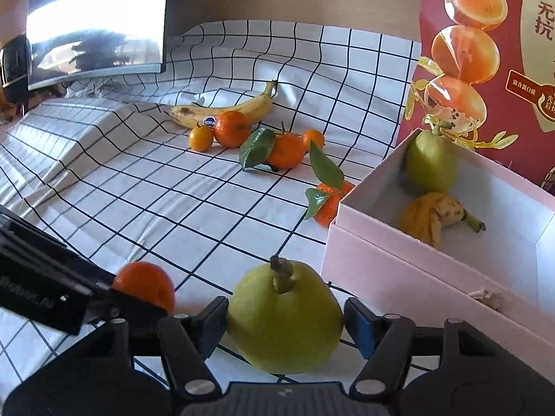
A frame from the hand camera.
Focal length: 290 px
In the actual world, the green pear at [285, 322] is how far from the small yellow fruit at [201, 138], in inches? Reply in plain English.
A straight line from the green pear at [285, 322] to the small yellow fruit at [201, 138] would be 11.3in long.

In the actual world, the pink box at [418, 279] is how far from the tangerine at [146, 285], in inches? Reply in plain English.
A straight line from the pink box at [418, 279] to the tangerine at [146, 285] would be 6.2in long.

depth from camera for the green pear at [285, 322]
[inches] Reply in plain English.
Along the camera's viewing axis, the green pear at [285, 322] is 4.4in out.

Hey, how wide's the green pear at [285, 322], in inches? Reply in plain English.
The real width of the green pear at [285, 322] is roughly 1.9in.

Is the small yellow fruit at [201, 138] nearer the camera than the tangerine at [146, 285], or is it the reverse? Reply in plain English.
When the small yellow fruit at [201, 138] and the tangerine at [146, 285] are compared by distance to the camera, the closer is the tangerine.

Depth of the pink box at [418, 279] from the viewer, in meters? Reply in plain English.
The pink box at [418, 279] sits 0.155m from the camera.

